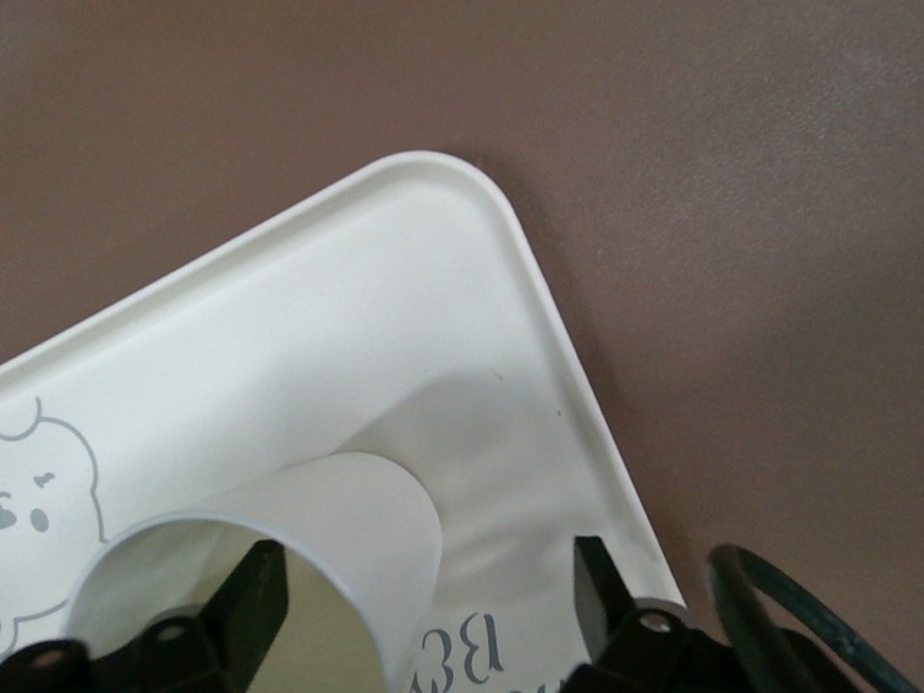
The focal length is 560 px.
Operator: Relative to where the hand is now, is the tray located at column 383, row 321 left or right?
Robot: Left.
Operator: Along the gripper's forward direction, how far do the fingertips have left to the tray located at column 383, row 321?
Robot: 3.1 cm from the fingertips.
